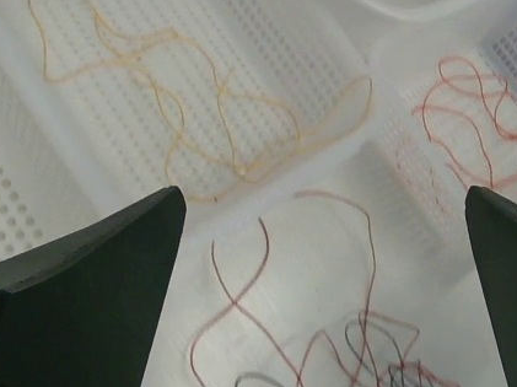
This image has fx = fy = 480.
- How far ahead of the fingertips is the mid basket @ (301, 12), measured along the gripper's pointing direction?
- It's 12.6 in.
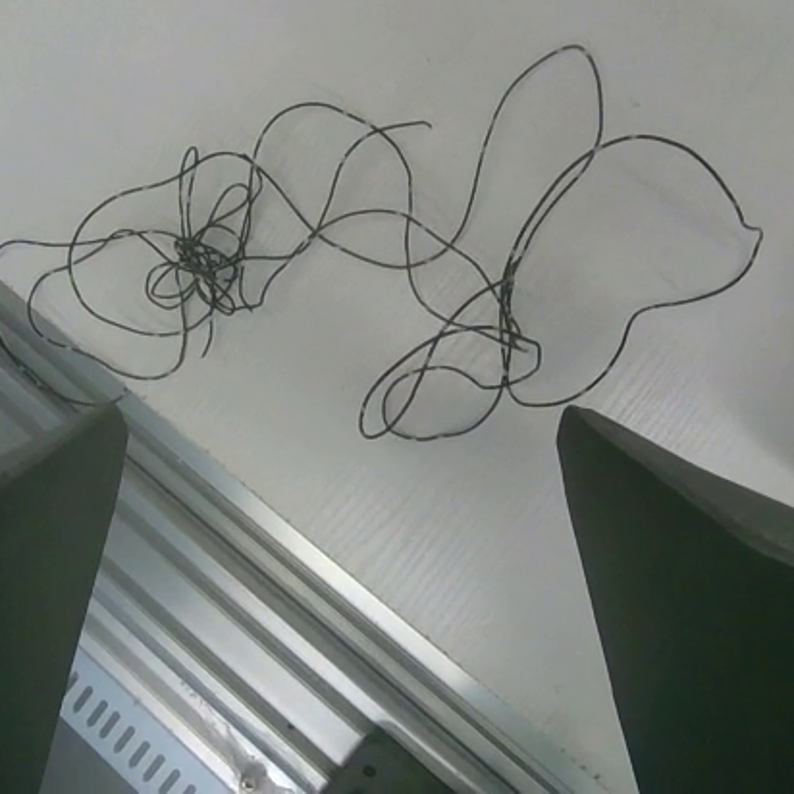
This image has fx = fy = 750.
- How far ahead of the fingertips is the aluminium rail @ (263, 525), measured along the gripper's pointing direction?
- It's 3.5 in.
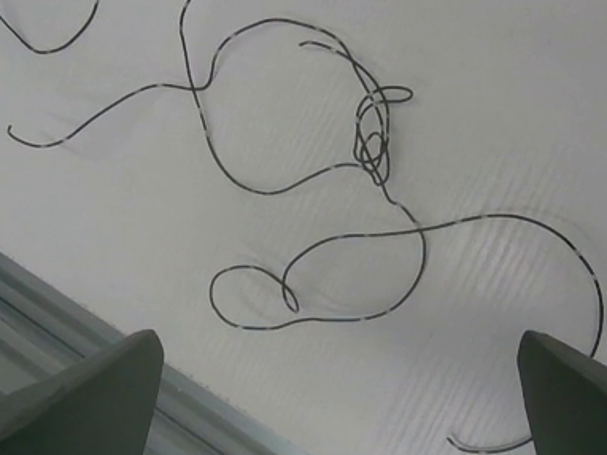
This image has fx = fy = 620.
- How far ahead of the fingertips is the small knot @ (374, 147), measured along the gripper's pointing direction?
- It's 6.6 in.
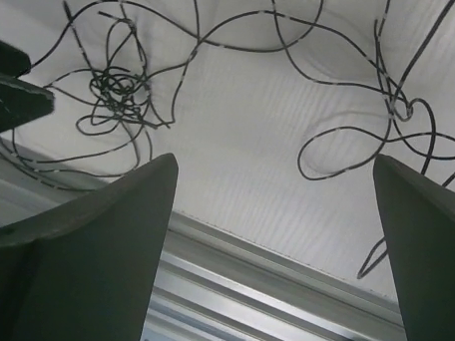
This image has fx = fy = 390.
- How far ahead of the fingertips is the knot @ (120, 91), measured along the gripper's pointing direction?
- It's 3.4 in.
